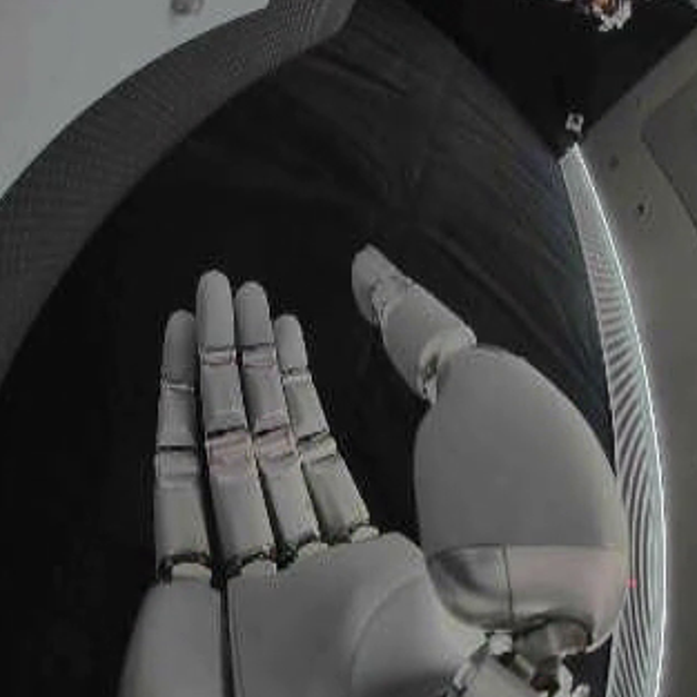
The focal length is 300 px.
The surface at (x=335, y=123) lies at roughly 42.5 cm from the camera.
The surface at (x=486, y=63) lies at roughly 100.5 cm from the camera.
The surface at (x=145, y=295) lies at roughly 20.8 cm from the camera.
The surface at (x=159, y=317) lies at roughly 21.0 cm from the camera.
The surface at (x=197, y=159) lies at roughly 26.3 cm from the camera.
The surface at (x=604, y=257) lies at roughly 89.4 cm from the camera.
